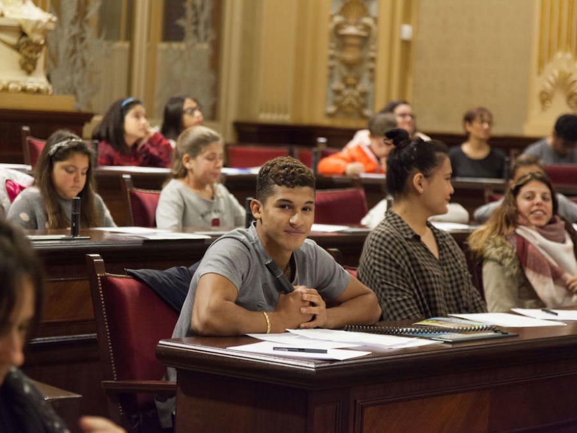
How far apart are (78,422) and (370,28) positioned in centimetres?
1302

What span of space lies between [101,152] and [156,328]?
513cm

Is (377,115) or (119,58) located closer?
(377,115)

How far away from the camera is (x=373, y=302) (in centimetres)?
420

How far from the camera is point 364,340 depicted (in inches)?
144

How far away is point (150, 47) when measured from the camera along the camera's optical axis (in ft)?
43.6

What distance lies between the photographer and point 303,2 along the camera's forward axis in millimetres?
14471

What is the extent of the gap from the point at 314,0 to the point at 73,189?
8.82m

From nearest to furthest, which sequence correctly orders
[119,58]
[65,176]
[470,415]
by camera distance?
1. [470,415]
2. [65,176]
3. [119,58]

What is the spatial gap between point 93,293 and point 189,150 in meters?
2.88

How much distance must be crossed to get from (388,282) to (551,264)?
1.15 metres

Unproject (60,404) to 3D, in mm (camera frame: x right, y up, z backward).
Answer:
(-300, -247, -2032)

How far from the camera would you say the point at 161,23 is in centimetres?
1333

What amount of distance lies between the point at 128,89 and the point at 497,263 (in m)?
7.94

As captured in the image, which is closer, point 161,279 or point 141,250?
point 161,279

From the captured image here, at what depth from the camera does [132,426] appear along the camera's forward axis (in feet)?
13.3

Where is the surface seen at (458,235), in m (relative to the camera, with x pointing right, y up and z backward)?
(0.74, -0.09, -6.76)

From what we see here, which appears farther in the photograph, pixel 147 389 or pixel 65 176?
pixel 65 176

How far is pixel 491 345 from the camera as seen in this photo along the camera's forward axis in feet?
12.1

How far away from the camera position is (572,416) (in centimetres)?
411

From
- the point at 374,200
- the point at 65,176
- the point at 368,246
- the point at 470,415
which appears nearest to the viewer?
the point at 470,415

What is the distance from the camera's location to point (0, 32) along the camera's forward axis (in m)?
9.20

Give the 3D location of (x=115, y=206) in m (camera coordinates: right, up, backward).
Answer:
(-0.91, 0.05, -8.16)
